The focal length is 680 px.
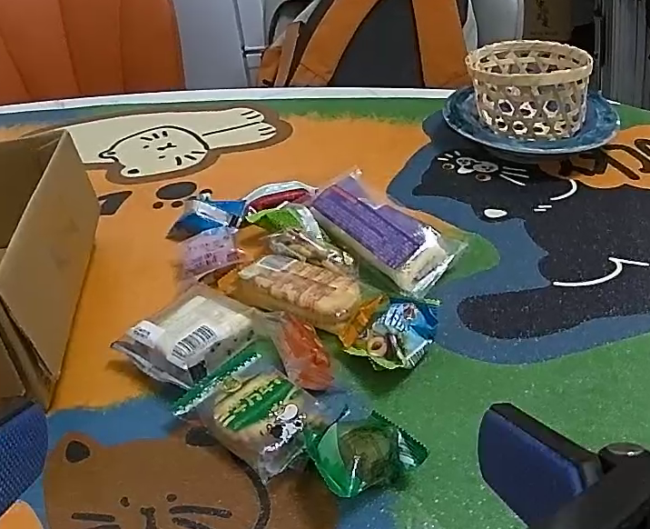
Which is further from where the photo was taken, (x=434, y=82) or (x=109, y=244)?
(x=434, y=82)

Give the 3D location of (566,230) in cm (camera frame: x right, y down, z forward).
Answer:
(18.2, -2.5, 48.9)

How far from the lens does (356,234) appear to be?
1.537ft

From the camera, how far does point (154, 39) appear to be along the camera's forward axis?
4.054 ft

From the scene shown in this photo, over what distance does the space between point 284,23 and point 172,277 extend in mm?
751

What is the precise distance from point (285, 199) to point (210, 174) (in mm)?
114

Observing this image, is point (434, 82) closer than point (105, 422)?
No

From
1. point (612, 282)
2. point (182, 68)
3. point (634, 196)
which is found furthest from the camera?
point (182, 68)

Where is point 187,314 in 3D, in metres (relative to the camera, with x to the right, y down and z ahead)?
(-0.083, 0.031, 0.404)

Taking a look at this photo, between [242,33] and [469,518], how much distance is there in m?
1.238

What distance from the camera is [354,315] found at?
412 millimetres

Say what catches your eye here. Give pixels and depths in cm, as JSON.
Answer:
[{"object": "blue plate", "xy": [531, 147], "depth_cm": 53.4}, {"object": "purple packet", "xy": [380, 232], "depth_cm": 45.8}, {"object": "green packet", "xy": [363, 452], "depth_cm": 30.8}]

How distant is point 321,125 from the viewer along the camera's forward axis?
2.208 feet

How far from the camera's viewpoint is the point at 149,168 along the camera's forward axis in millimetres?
637

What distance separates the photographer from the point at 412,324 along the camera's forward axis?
1.273 ft

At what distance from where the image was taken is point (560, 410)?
1.163 ft

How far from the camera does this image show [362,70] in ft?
3.172

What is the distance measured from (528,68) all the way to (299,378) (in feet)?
1.357
